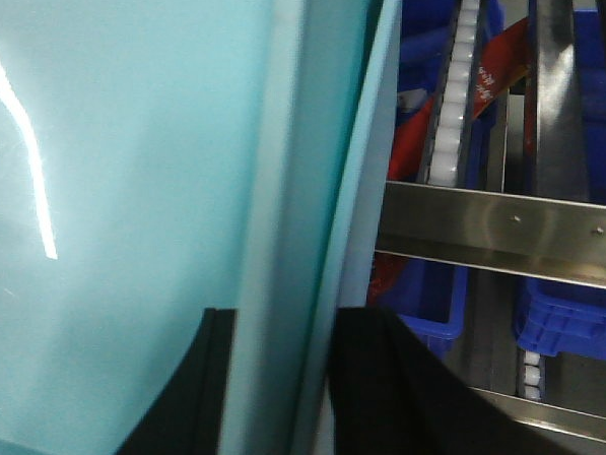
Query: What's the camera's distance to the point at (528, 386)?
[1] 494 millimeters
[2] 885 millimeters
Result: [2]
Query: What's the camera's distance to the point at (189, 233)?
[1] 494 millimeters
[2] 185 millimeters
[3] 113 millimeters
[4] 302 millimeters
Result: [2]
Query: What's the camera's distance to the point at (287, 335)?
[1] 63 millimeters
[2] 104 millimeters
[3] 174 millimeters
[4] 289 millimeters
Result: [2]
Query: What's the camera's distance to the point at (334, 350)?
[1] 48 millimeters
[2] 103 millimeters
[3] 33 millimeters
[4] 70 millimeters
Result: [2]
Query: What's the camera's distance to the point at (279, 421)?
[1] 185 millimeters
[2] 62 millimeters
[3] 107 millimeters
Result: [3]
